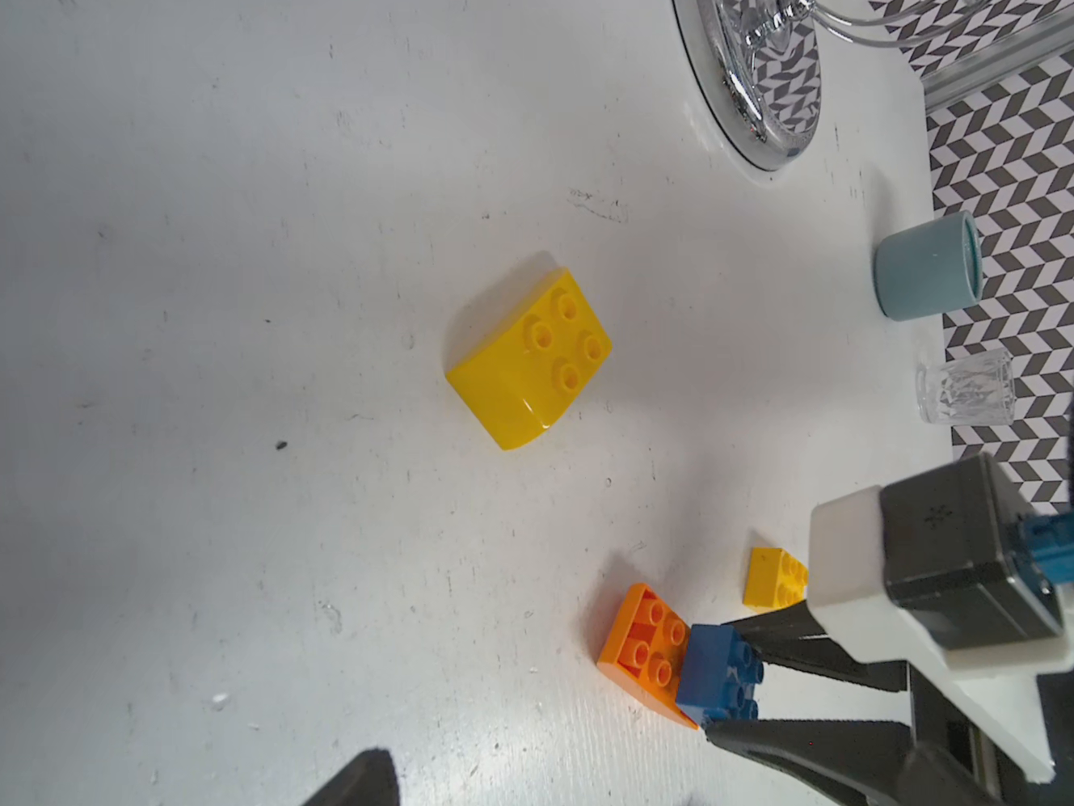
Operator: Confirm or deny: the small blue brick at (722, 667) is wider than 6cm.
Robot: nope
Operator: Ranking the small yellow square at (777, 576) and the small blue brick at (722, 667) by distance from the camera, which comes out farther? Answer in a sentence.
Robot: Between the small yellow square at (777, 576) and the small blue brick at (722, 667), the object deeper in the scene is the small yellow square.
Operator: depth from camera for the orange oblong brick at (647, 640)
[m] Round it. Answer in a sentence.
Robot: The orange oblong brick at (647, 640) appears at a camera distance of 0.22m.
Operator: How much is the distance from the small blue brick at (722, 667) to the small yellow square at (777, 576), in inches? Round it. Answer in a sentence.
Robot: The real-world distance between the small blue brick at (722, 667) and the small yellow square at (777, 576) is approximately 4in.
